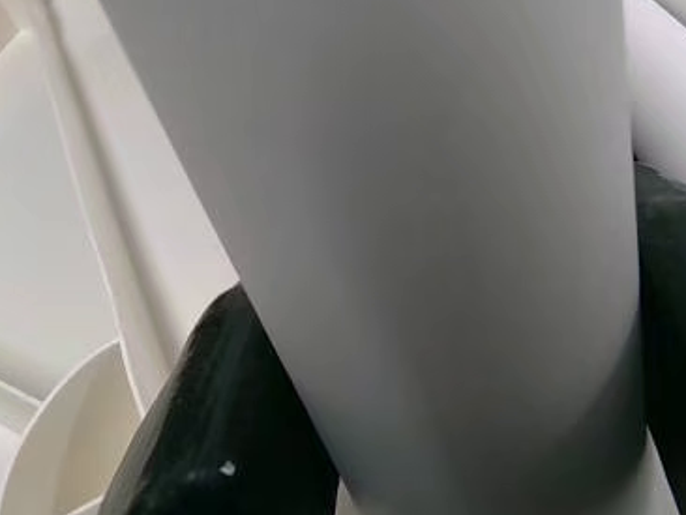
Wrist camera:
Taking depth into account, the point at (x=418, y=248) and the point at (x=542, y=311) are 1 centimetre apart.
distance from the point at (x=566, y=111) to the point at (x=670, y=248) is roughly 2 centimetres
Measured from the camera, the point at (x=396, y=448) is 7 centimetres away.
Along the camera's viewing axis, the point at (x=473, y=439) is 6 centimetres out.
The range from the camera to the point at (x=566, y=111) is 5 centimetres.
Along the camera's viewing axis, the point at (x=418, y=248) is 5 centimetres out.
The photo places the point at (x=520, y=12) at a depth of 5 centimetres.
